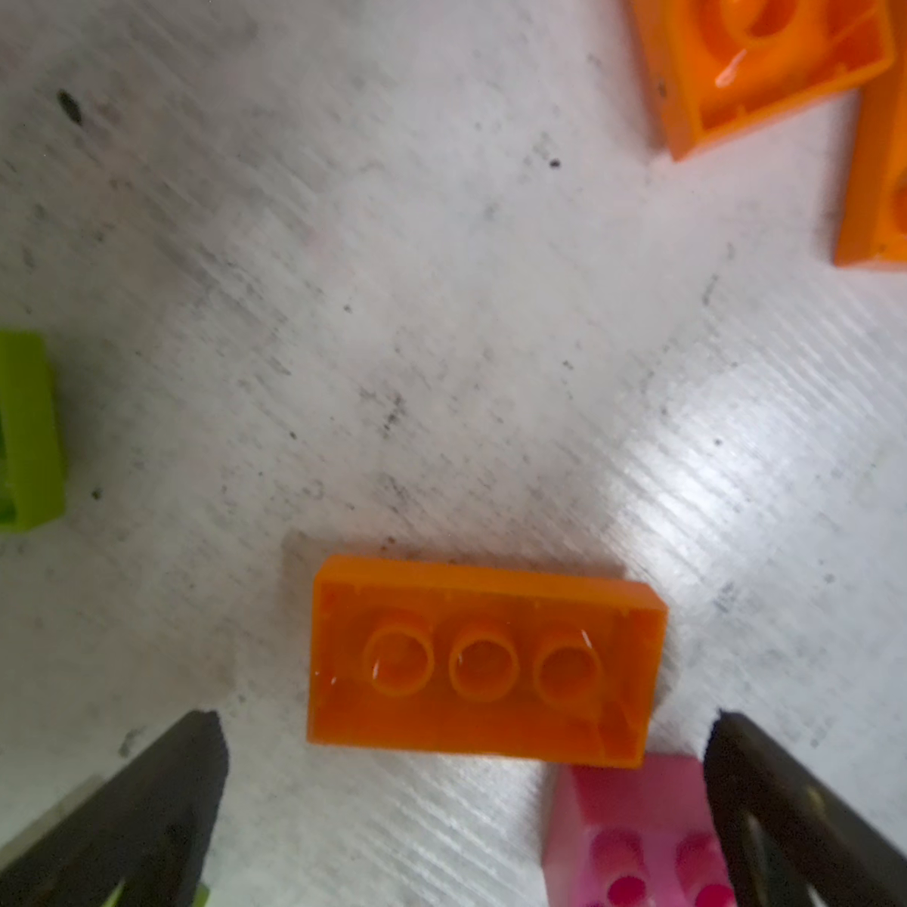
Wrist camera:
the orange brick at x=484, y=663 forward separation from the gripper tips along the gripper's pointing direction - 0.5 centimeters
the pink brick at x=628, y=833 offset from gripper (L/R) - 3.1 centimeters right
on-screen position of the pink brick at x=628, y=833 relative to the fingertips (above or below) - below
